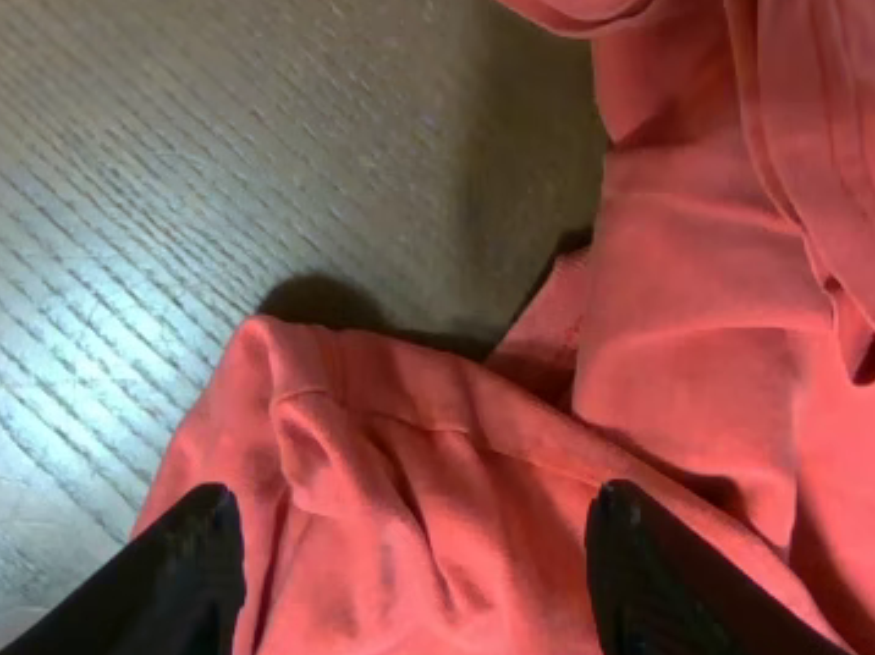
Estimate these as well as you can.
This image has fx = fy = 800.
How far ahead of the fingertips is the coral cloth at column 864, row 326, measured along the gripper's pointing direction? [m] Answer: 0.07
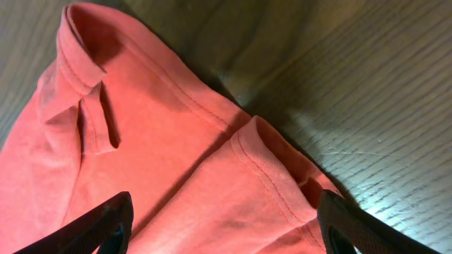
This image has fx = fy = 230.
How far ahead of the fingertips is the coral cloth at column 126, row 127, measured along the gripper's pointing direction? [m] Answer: 0.07
